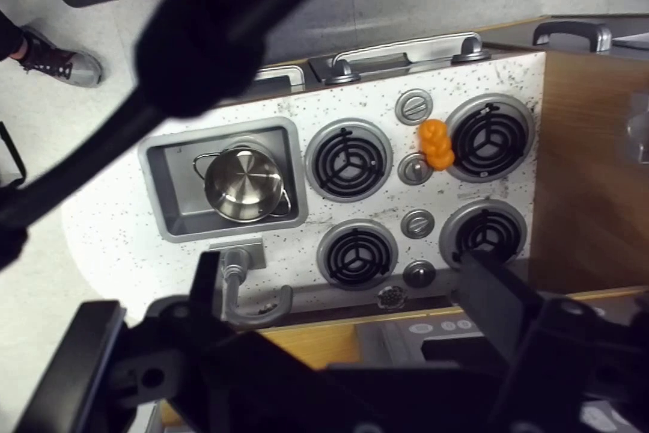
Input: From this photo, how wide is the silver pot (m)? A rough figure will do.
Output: about 0.13 meters
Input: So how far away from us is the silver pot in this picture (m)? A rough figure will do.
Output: about 0.73 meters
